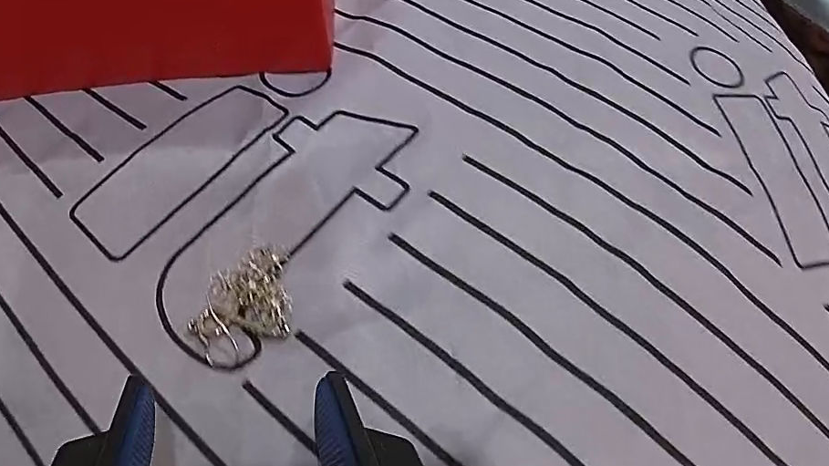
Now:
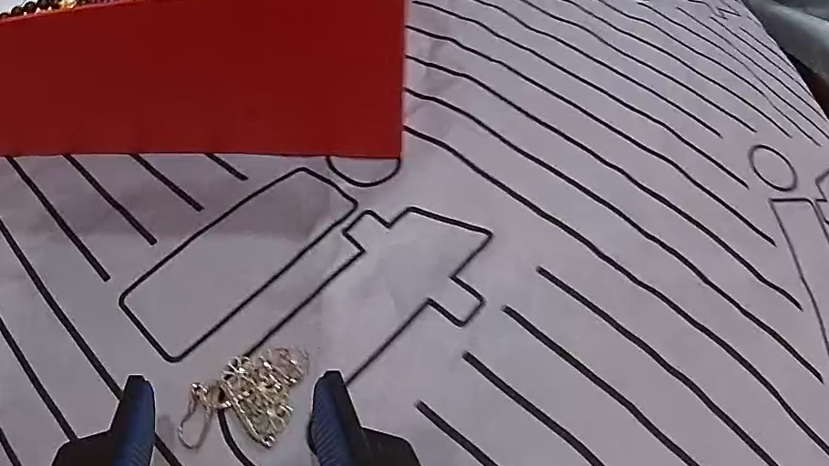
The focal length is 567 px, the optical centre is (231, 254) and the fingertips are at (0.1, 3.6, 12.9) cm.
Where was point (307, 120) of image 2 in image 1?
[242, 43]
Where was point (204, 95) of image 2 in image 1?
[144, 25]
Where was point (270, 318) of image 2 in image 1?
[205, 215]
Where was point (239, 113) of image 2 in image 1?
[180, 43]
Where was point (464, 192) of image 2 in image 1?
[391, 95]
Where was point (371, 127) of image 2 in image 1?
[300, 42]
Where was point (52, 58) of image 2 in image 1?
[7, 4]
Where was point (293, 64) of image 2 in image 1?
out of view
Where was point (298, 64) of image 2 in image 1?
out of view
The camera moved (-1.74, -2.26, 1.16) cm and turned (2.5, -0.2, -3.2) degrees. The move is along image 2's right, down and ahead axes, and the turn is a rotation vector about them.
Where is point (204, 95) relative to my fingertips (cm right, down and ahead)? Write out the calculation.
In image 1: (144, 25)
Lens distortion: too large to triangulate
Depth by eye ~ 17.6 cm
Right of the camera ~ -0.9 cm
Down from the camera ~ -5.1 cm
From the fingertips = (right, down, depth) - fingertips = (-0.9, -5.1, 17.6) - (0.1, 3.6, 12.9) = (-1.0, -8.7, 4.7) cm
Would closing now pinch that exact spot? no
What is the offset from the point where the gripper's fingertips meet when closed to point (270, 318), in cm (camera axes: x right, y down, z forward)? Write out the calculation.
In image 1: (205, 215)
Lens distortion: small
With the camera's turn undone = (205, 215) rotated by (-2.5, 0.2, 3.2) degrees = (209, 238)
Shift in y = 238 - 318 = -80 px
Pixels from centre = 238 - 254 = -16 px
Depth = (focal length * move down - pixels from centre * move ahead) / shift = (567 * (-2.26) - (-16) * 1.16) / (-80) = (-1281.42 - (-18.56)) / (-80) = -1262.86 / (-80) = 15.8 cm
Right of the camera = (x - centre x) * depth / focal length = (270 - 231) * 15.8 / 567 = 1.1 cm
Down from the camera = (y - centre y) * depth / focal length = (318 - 254) * 15.8 / 567 = 1.8 cm
From the fingertips = (right, down, depth) - fingertips = (1.1, 1.8, 15.8) - (0.1, 3.6, 12.9) = (1.0, -1.8, 2.9) cm
Would closing now pinch that exact spot? no
